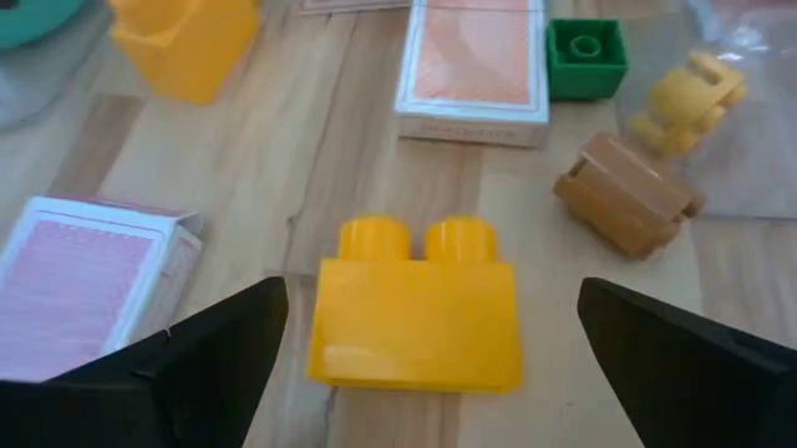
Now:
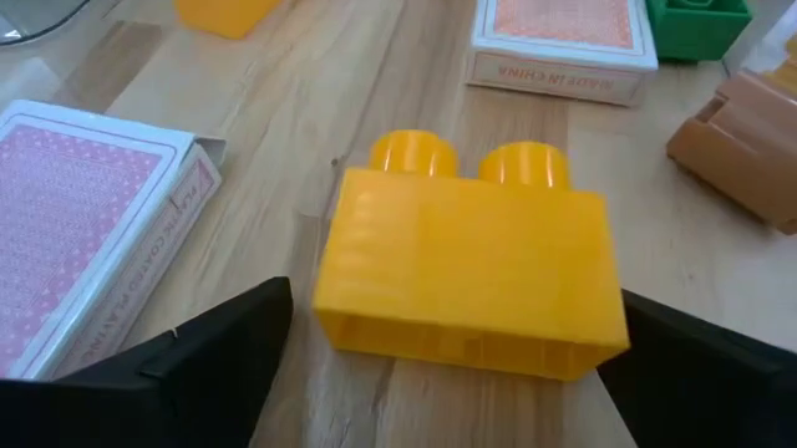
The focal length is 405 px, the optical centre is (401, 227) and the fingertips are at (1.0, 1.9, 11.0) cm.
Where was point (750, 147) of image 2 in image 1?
[606, 199]
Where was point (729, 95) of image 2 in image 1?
[590, 153]
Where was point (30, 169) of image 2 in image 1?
[56, 259]
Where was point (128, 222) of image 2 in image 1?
[135, 299]
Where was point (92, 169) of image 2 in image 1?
[101, 255]
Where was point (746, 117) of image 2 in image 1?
[603, 173]
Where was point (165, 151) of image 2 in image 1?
[154, 235]
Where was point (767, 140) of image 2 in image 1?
[615, 194]
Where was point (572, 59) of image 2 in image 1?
[479, 118]
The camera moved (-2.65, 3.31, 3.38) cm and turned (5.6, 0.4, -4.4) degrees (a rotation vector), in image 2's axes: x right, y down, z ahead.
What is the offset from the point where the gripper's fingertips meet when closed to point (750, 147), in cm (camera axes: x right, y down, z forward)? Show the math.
In image 1: (606, 199)
Lens distortion: small
Without the rotation = (606, 199) rotated by (-5.6, -0.4, 4.4) degrees = (602, 254)
Disparity in x = 602 - 750 = -148 px
Pixels from centre = 602 - 401 = 201 px
Depth = (focal length · move right - pixels from centre · move ahead) / disparity = (405 · (-2.65) - 201 · 3.38) / (-148) = (-1073.25 - 679.38) / (-148) = -1752.63 / (-148) = 11.8 cm
Right of the camera = (x - centre x) · depth / focal length = (750 - 401) · 11.8 / 405 = 10.2 cm
Down from the camera = (y - centre y) · depth / focal length = (147 - 227) · 11.8 / 405 = -2.3 cm
From the fingertips = (right, down, depth) - fingertips = (10.2, -2.3, 11.8) - (1.0, 1.9, 11.0) = (9.2, -4.2, 0.8) cm
Between the fingers? no
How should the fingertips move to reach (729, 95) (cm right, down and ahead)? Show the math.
In image 1: (590, 153)
Lens distortion: small
Without the rotation = (590, 153) rotated by (-5.6, -0.4, 4.4) degrees = (588, 208)
Disparity in x = 588 - 729 = -141 px
Pixels from centre = 588 - 401 = 187 px
Depth = (focal length · move right - pixels from centre · move ahead) / disparity = (405 · (-2.65) - 187 · 3.38) / (-141) = (-1073.25 - 632.06) / (-141) = -1705.31 / (-141) = 12.1 cm
Right of the camera ≈ 10.0 cm
Down from the camera ≈ -4.0 cm
From the fingertips = (right, down, depth) - fingertips = (10.0, -4.0, 12.1) - (1.0, 1.9, 11.0) = (9.0, -5.9, 1.1) cm
Between the fingers? no
